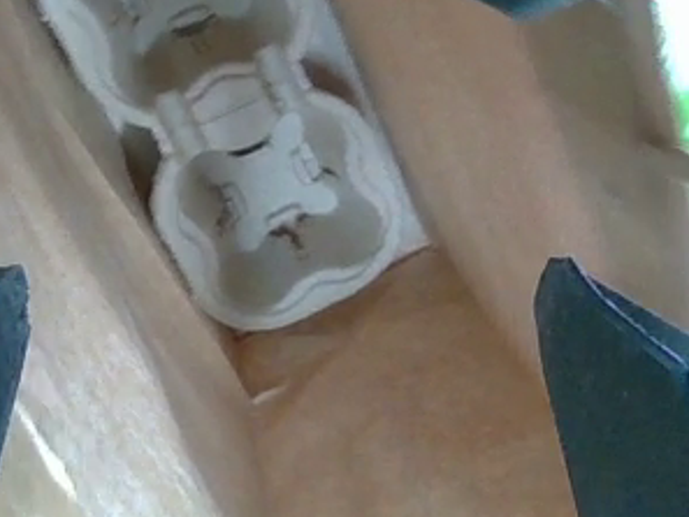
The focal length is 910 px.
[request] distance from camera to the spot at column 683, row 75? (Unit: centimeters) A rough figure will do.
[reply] 42 centimeters
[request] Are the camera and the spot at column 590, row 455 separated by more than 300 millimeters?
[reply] no
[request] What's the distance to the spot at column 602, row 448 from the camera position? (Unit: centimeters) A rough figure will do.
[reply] 12 centimeters
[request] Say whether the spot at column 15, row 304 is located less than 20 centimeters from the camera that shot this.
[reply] yes
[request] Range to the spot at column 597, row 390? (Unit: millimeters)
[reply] 126 millimeters
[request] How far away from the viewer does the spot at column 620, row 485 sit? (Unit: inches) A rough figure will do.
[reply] 5 inches
